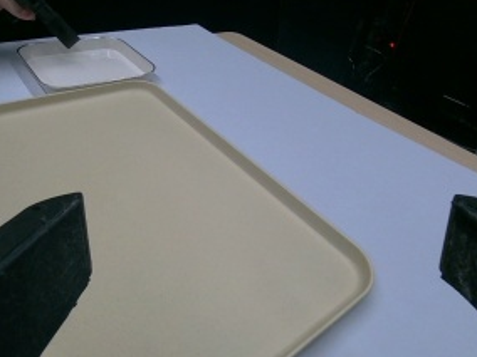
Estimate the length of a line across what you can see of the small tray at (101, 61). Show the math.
Physical size ≈ 14.8 cm
Edges: (31, 68), (139, 55)
Size in pixels = √((139 - 31)² + (68 - 55)²) = 109 px
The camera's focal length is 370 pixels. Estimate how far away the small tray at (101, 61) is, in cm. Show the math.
Distance from the camera = focal length · physical size / size in pixels = 370 · 14.8 / 109 = 50.2 cm
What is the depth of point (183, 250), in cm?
28.1
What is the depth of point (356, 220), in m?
0.33
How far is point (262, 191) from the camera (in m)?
0.34
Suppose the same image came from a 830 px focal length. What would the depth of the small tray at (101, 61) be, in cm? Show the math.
Distance from the camera = focal length · physical size / size in pixels = 830 · 14.8 / 109 = 112.7 cm
